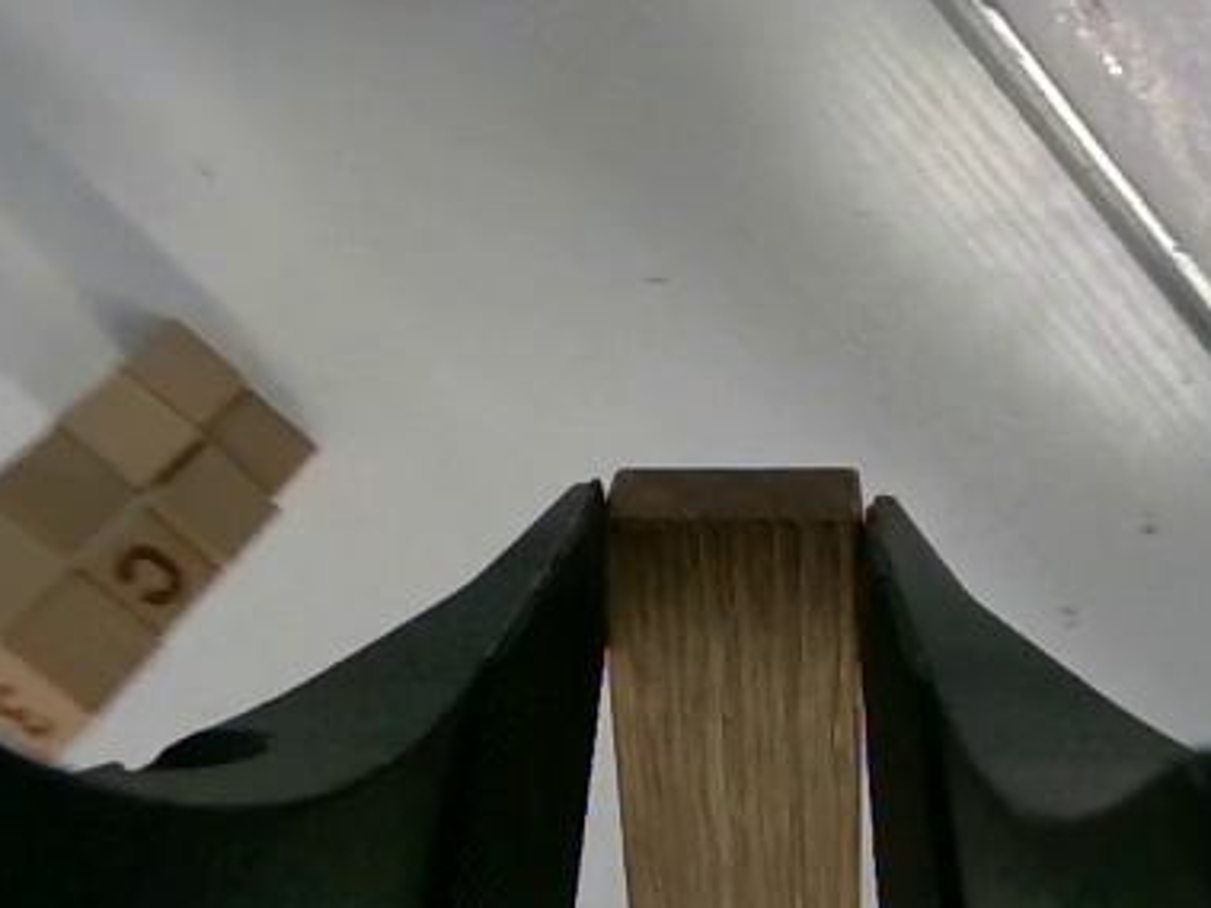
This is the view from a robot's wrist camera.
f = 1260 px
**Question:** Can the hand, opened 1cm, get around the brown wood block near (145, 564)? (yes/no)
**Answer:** no

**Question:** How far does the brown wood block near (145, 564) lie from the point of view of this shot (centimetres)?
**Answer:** 33.9

